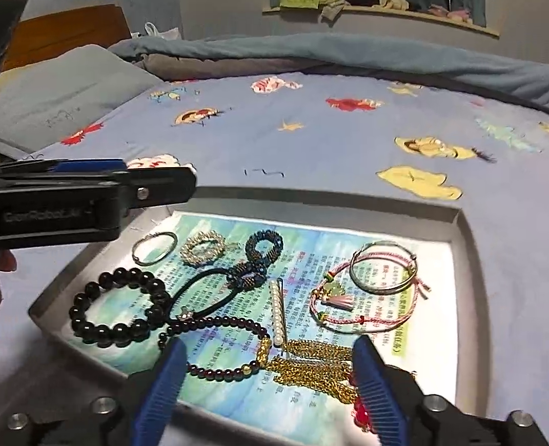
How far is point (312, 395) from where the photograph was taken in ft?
0.487

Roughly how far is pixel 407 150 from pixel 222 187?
27.7 cm

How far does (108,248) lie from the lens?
26.5cm

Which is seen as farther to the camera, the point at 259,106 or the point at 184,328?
the point at 259,106

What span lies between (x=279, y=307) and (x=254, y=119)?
1.542 ft

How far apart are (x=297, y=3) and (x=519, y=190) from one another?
204.2 cm

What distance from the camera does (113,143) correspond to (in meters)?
0.575

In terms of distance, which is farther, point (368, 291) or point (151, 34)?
point (151, 34)

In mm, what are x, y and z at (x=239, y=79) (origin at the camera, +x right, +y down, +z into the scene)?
(-113, -481, 970)

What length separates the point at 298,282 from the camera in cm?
22.3

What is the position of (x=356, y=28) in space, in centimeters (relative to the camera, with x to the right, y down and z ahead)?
(55.2, -134.2, 181.3)

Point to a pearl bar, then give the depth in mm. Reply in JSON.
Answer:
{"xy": [278, 311], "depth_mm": 200}

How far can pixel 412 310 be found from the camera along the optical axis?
7.29 inches

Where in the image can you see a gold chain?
[317,370]

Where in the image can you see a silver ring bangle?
(381,265)

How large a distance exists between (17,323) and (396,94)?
0.892m

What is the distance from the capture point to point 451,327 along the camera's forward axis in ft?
0.552

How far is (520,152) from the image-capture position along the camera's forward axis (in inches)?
16.60

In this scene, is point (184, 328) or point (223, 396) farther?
point (184, 328)

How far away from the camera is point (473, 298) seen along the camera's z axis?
0.159 metres
